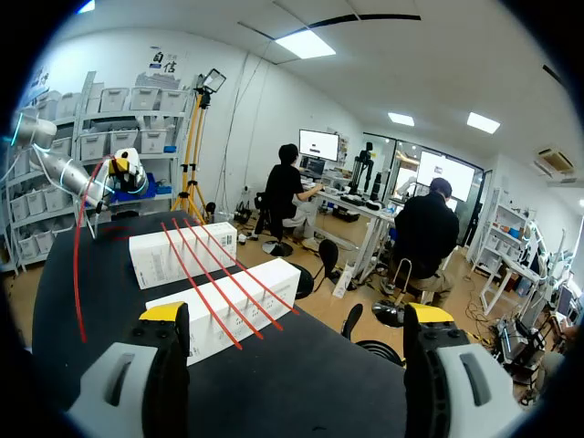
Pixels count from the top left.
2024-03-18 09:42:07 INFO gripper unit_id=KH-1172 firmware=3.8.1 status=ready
**Question:** What is the distance between the camera and the spot at (188, 190) (m)?
**Answer:** 1.9 m.

**Question:** need distance the blocks at (224, 306) to the spot at (303, 122)
(in m)
**Answer:** 3.9 m.

**Question:** Who is nearer to the camera, the blocks at (224, 306) or the spot at (297, 352)?
**Answer:** The blocks at (224, 306).

**Question:** The spot at (457, 265) is how far from the camera (m)?
**Answer:** 2.8 m.

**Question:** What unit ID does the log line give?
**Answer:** KH-1172

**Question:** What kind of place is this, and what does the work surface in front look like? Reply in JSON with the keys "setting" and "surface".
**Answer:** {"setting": "indoor lab or workshop office", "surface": "dark, flat tabletop"}

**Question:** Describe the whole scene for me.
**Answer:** A wide fisheye view shows a bright indoor workspace with a dark table in front, holding long white boxes with thin red strips lying across them. Two gripper parts with yellow tops show at the bottom, and a robot arm stands at the left near shelves of bins. Further back, two people in dark tops sit at desks with screens.

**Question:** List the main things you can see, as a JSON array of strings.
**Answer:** ["white boxes", "thin red strips", "dark table", "robot arm", "gripper parts with yellow tops", "shelves with bins", "yellow tripod", "two seated people", "desk", "computer screens", "ceiling lights"]

